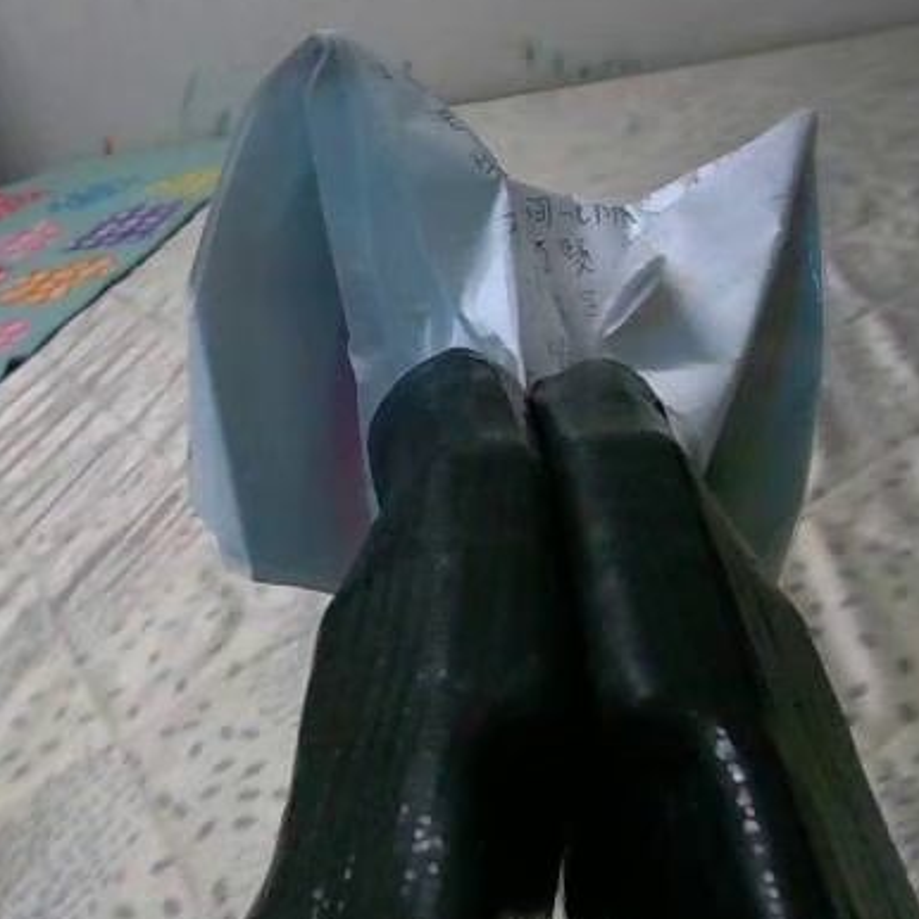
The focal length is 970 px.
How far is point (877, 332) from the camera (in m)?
0.57
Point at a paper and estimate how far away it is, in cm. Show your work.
Location: (405, 320)
Opposite edges: (189, 313), (822, 313)
Apparent size = 822 - 189 = 633 px
Physical size ≈ 8.1 cm
Depth = focal length × physical size / apparent size = 970 × 8.1 / 633 = 12.4 cm
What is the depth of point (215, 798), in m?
0.36
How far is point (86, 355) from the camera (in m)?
0.83
